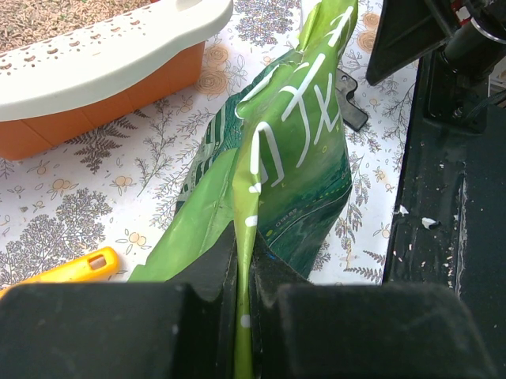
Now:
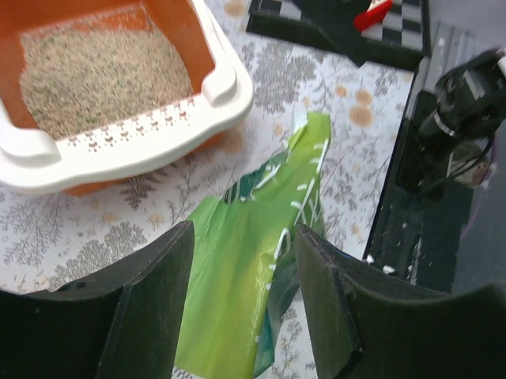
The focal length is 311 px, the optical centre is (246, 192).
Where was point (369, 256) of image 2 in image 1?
[402, 206]
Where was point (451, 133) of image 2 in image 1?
[496, 39]
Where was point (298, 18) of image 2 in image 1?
out of view
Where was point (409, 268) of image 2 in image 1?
[456, 216]
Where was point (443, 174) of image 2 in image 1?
[484, 98]
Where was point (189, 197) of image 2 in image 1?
[164, 151]
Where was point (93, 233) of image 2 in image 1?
[41, 206]
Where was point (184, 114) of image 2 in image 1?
[137, 22]
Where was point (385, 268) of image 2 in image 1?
[424, 219]
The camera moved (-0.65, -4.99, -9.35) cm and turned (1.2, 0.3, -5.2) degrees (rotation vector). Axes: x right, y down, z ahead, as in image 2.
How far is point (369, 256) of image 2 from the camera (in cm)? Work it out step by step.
Same point in image 1: (402, 206)
Lens distortion: small
Without the rotation = (402, 206) rotated by (-1.2, -0.3, 5.2) degrees = (398, 226)
Parallax in y = 226 - 256 = -30 px
Pixels from centre = 226 - 192 = 34 px
Depth = (focal length * move down - pixels from centre * move ahead) / parallax = (311 * (-4.99) - 34 * (-9.35)) / (-30) = (-1551.89 - (-317.9)) / (-30) = -1233.99 / (-30) = 41.1 cm
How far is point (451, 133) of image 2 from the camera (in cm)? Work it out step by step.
Same point in image 1: (496, 39)
Lens distortion: small
Without the rotation = (496, 39) rotated by (-1.2, -0.3, 5.2) degrees = (503, 70)
Parallax in y = 70 - 133 = -63 px
Pixels from centre = 70 - 192 = -122 px
Depth = (focal length * move down - pixels from centre * move ahead) / parallax = (311 * (-4.99) - (-122) * (-9.35)) / (-63) = (-1551.89 - 1140.7) / (-63) = -2692.59 / (-63) = 42.7 cm
